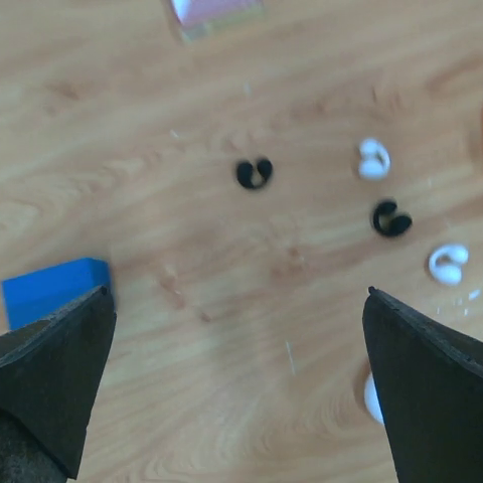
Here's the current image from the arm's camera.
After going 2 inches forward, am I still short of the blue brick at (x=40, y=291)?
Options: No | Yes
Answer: Yes
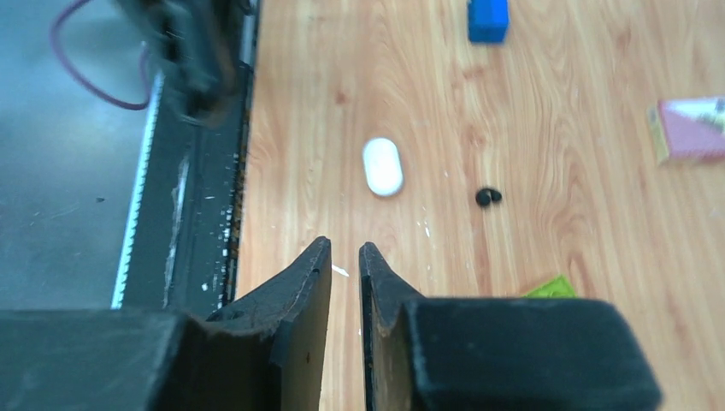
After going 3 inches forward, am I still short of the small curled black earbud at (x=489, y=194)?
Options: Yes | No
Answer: Yes
